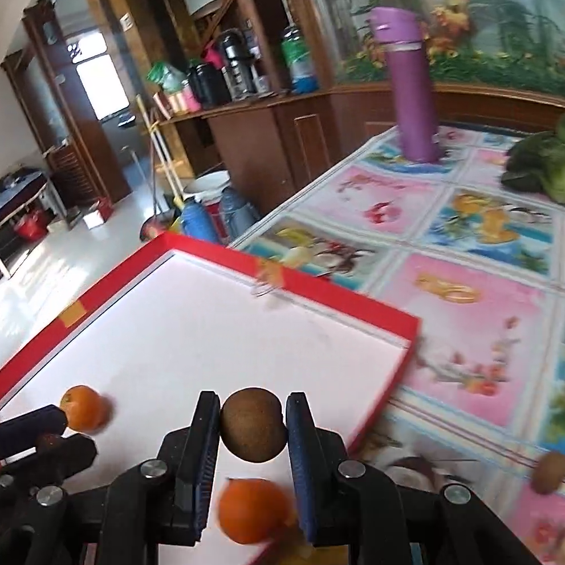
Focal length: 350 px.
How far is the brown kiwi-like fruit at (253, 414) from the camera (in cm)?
11.7
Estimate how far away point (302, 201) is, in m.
0.379
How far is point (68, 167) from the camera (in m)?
3.412
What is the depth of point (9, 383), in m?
0.260
